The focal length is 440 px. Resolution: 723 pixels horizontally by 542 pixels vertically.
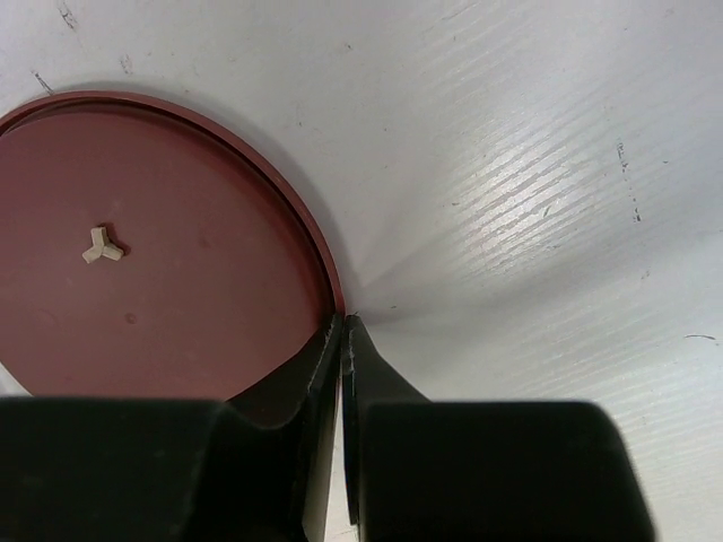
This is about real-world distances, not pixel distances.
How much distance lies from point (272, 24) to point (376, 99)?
0.034m

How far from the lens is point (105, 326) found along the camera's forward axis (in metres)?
0.155

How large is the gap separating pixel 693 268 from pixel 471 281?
0.065m

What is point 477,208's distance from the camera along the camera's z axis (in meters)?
0.132

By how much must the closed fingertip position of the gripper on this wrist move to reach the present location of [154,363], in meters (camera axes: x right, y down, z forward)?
(-0.069, 0.014, 0.009)

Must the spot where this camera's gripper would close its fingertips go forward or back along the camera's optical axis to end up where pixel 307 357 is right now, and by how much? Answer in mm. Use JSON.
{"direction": "back", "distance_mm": 45}

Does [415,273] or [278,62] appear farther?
[415,273]

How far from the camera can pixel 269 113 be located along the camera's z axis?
12.9cm

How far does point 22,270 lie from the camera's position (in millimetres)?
150

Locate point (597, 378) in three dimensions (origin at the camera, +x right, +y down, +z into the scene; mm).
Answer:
(80, 35, 150)

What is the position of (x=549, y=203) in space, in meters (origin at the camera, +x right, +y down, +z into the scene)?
(0.055, -0.022, 0.128)

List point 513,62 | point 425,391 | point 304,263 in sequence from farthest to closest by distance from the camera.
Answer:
point 425,391 > point 304,263 > point 513,62

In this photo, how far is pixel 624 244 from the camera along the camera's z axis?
13.0 centimetres

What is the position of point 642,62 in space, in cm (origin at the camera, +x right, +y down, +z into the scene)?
(7.1, -5.5, 11.1)

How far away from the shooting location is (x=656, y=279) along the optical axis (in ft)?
0.436

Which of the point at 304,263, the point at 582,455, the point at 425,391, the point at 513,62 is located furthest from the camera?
the point at 425,391

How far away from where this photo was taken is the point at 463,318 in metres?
0.147

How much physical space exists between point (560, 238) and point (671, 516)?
0.416 ft

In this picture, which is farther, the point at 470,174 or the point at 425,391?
the point at 425,391

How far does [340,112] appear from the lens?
0.126 meters

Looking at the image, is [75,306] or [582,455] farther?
[75,306]

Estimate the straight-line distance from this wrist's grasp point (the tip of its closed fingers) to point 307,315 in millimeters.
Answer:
14

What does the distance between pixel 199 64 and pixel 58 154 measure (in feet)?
0.165

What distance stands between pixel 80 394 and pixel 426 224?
14.8 centimetres

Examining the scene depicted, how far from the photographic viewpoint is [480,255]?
5.42 inches

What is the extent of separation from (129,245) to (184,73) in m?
0.055

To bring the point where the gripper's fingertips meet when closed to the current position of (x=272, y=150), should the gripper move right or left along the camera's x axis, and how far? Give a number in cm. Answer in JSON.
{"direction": "left", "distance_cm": 2.0}
